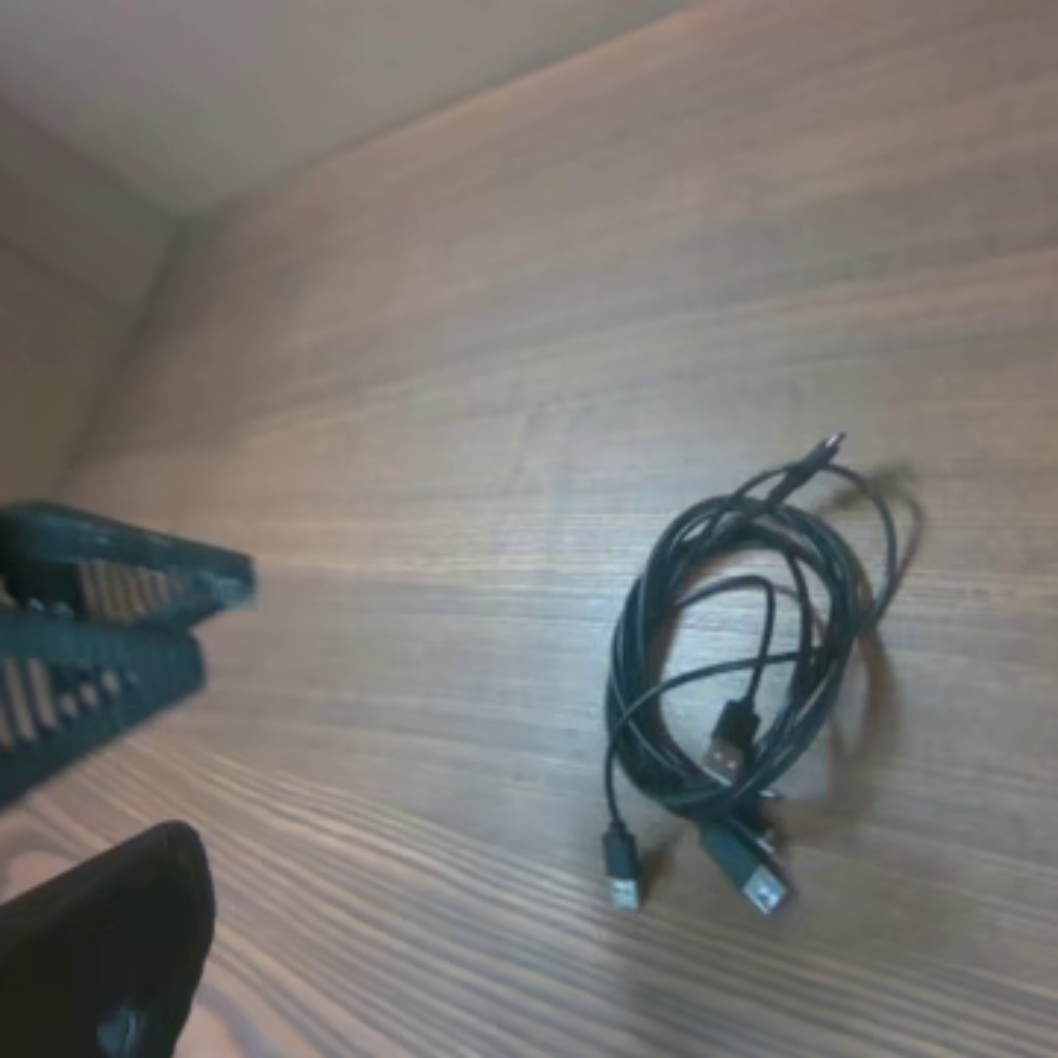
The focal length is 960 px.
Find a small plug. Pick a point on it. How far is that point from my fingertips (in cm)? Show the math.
Where the fingertips would meet: pixel (673, 876), depth ≈ 9.5 cm
Small plug: pixel (733, 850), depth ≈ 35.0 cm
Forward = object depth - fingertip depth = 35.0 - 9.5 = 25.5 cm
Right of the fingertips ≈ 2.2 cm
Down from the fingertips ≈ 8.4 cm
Total distance = sqrt(forward^2 + right^2 + down^2) = sqrt(25.5^2 + 2.2^2 + 8.4^2) = 26.9 cm
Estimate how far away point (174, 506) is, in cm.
73.9
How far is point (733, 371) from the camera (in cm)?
45.4
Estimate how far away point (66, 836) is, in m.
0.651
